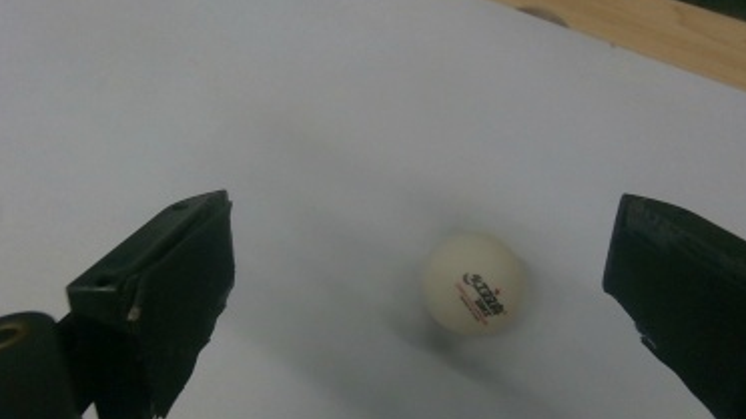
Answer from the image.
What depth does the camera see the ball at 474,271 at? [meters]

0.158 meters

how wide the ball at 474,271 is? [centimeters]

3.6 centimeters

